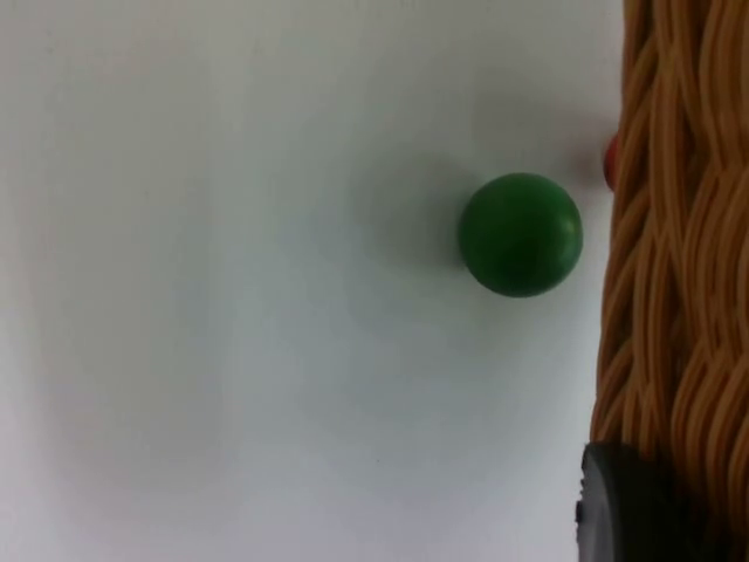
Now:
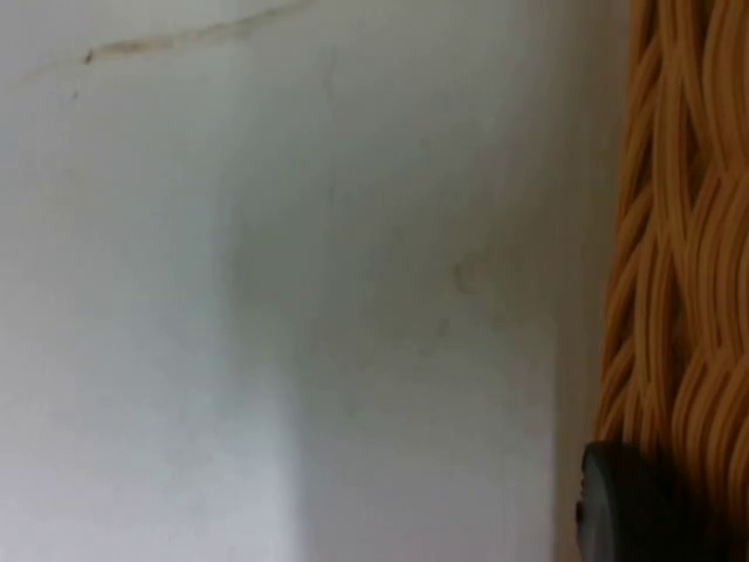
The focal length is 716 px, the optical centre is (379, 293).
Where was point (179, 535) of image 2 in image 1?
out of view
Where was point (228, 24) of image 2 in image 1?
out of view
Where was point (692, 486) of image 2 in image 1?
on the gripper
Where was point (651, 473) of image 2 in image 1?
on the gripper
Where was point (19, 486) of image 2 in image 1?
out of view
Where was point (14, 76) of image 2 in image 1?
out of view
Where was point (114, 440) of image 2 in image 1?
out of view
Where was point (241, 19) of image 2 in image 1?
out of view
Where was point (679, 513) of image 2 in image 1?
on the gripper
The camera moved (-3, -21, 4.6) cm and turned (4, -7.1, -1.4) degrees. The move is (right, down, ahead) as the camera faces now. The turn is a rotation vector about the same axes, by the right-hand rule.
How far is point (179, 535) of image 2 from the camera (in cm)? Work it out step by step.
Match in image 1: out of view, so can't triangulate
Depth by eye ≈ 14.6 cm
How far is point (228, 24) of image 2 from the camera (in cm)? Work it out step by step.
Match in image 1: out of view, so can't triangulate
Depth by eye ≈ 13.9 cm
